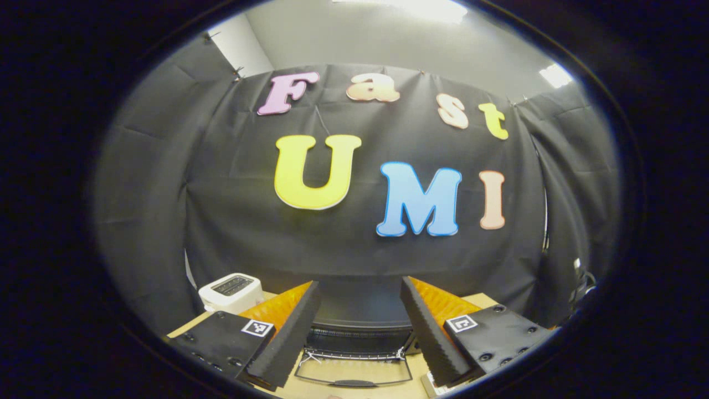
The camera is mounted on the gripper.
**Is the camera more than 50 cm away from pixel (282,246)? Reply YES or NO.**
YES

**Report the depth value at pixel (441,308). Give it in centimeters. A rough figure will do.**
9

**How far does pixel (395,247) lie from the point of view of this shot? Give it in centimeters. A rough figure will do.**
67

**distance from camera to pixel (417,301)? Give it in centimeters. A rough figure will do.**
10

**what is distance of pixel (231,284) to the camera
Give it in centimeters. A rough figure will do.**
43

